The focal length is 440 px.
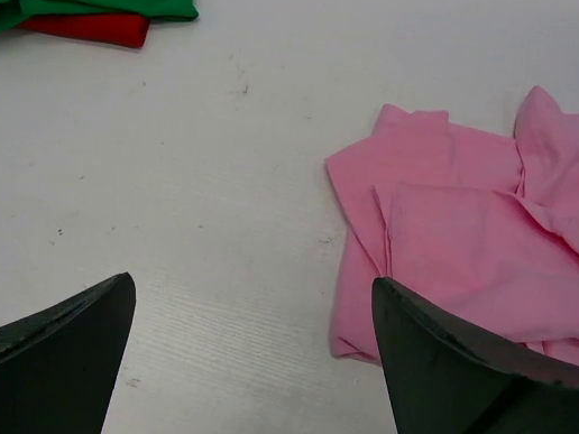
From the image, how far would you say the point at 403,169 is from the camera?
1.259 feet

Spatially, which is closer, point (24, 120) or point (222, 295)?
point (222, 295)

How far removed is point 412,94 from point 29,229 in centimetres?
37.2

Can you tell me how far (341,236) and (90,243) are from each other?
207 mm

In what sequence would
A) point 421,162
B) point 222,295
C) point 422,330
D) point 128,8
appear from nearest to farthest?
point 422,330
point 222,295
point 421,162
point 128,8

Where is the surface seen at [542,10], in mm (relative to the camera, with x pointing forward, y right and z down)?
(519, 288, -234)

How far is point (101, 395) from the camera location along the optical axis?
11.8 centimetres

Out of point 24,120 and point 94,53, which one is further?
point 94,53

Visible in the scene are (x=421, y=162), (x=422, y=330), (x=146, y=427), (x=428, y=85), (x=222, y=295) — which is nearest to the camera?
(x=422, y=330)

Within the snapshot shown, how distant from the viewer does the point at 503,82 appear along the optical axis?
46.7cm

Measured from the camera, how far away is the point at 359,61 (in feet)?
1.503

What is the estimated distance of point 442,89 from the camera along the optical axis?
0.455 m

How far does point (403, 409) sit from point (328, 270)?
9.69 inches

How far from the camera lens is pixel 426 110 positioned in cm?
44.2

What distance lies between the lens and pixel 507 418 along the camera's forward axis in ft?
0.217

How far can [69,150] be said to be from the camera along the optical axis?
0.380 meters

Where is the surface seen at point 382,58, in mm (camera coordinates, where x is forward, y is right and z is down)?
(462, 95, -162)

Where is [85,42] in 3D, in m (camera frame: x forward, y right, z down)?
(0.430, -0.201, -0.173)

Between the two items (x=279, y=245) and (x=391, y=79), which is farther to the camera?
(x=391, y=79)

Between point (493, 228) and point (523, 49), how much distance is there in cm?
22.7

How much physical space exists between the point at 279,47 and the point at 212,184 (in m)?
0.171

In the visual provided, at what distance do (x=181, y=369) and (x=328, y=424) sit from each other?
114mm

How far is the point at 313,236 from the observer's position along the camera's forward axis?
37.3 cm
